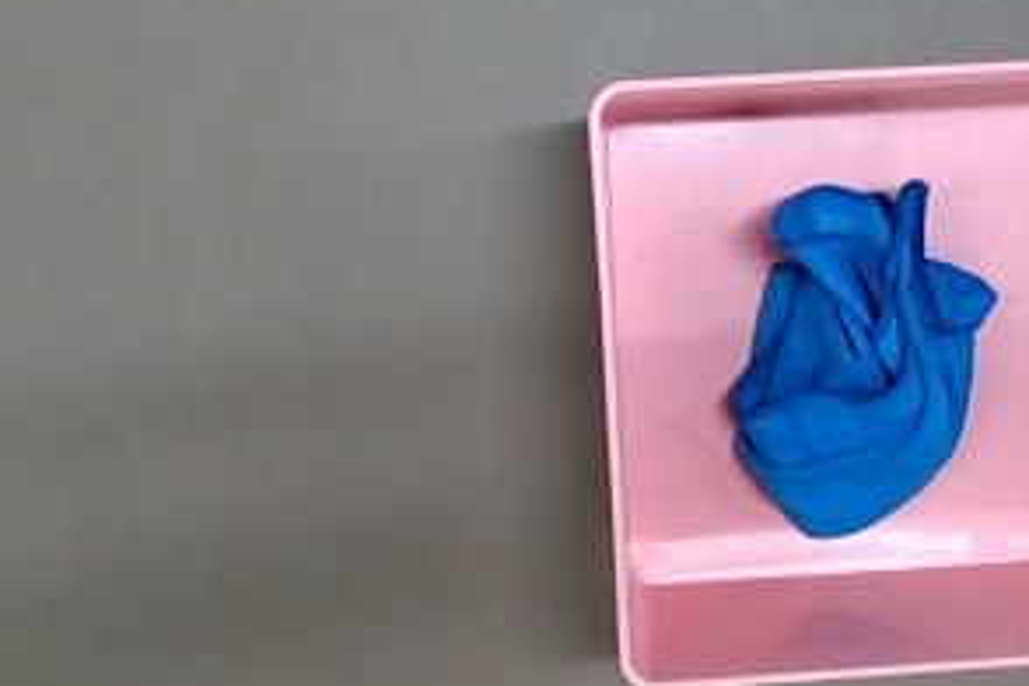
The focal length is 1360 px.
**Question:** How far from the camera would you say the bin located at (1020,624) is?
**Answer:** About 57.7 cm.

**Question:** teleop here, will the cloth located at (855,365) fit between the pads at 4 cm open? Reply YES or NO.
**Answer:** NO

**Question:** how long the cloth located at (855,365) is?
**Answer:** I'd guess 16.0 cm.

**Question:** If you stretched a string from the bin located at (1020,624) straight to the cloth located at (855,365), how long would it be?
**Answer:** 13.1 cm

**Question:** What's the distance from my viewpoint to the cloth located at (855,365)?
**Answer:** The camera is 58.1 cm from the cloth located at (855,365).

